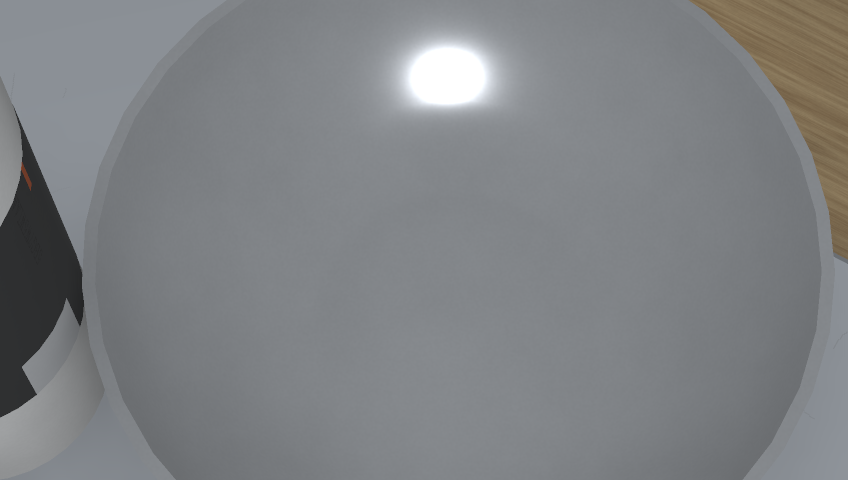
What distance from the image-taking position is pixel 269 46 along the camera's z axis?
1.643ft

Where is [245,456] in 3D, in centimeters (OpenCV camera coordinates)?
(-4.1, 5.0, 47.6)

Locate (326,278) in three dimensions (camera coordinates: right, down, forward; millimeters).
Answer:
(-24, 10, 509)

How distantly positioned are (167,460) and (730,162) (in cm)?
15.2

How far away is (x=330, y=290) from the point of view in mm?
508

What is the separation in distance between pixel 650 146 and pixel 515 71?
1.54 inches

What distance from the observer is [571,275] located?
509 millimetres

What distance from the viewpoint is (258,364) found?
49.6 centimetres

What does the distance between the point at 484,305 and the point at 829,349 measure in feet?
0.281

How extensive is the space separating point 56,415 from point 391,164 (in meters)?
0.107

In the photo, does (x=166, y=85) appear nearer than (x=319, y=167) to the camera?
Yes

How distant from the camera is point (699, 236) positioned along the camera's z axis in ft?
1.636

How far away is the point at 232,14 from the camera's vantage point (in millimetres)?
488

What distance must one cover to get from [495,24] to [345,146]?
0.049m

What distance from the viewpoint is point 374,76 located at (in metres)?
0.515

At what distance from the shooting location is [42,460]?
1.616ft

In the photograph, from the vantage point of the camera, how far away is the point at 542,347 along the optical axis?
0.501 metres

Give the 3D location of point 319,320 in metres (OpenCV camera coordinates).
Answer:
(-0.026, 0.020, 0.504)

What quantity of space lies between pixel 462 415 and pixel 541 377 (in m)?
0.022
